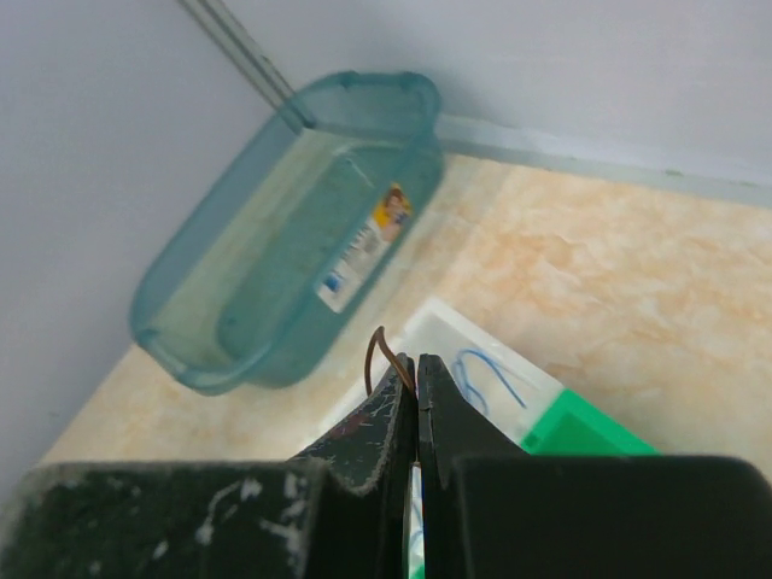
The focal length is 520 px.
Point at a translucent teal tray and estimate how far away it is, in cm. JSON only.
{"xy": [258, 280], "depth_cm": 60.2}
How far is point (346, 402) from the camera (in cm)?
42.1
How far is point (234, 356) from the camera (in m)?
0.552
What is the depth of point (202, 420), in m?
0.525
